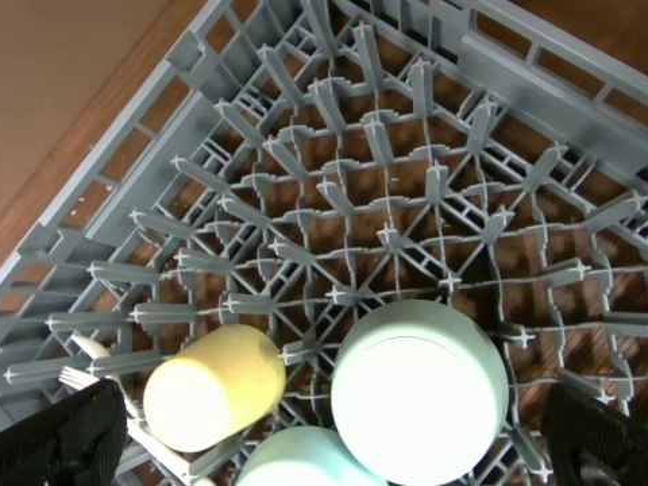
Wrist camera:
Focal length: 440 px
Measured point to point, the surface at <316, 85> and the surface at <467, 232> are 17 cm apart.
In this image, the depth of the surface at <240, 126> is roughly 38 cm.
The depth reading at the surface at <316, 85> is 36 cm.
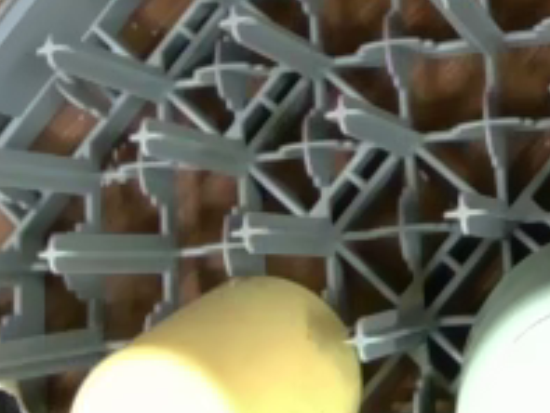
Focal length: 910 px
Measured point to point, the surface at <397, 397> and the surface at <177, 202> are 13 cm apart.
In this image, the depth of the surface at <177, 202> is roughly 42 cm.
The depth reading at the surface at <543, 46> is 35 cm.
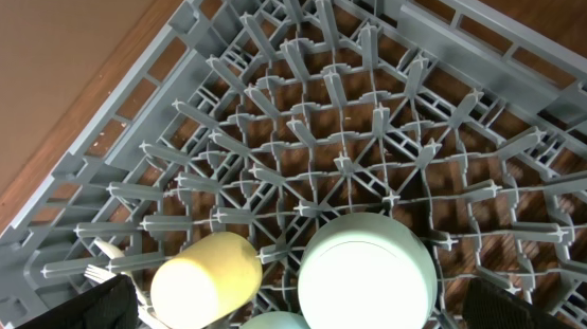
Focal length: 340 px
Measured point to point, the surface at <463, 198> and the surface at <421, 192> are 4 cm apart.
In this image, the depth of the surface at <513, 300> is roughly 8 cm.
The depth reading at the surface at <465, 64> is 34 cm.
